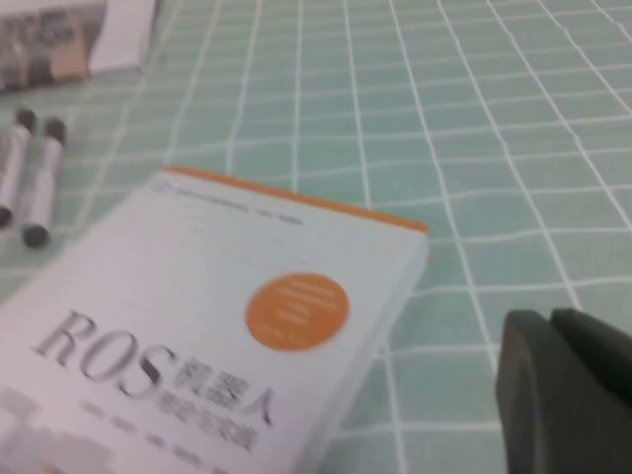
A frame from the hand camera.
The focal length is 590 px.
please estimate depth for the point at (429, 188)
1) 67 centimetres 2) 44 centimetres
2

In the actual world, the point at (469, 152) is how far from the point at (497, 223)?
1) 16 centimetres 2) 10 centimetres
2

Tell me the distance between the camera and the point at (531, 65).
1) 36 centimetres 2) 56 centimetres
2

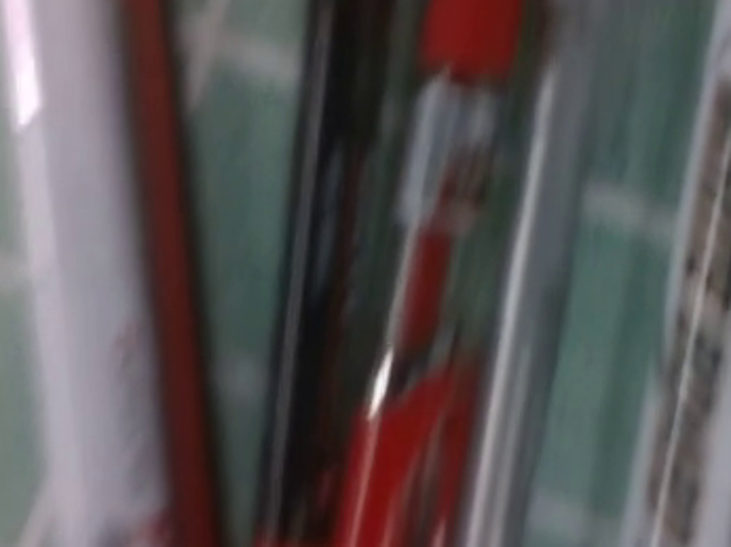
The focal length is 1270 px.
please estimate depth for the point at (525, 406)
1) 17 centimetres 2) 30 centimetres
1

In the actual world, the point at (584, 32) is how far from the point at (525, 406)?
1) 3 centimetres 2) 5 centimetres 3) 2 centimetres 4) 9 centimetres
2

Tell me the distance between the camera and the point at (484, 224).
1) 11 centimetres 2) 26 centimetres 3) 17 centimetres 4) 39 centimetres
3

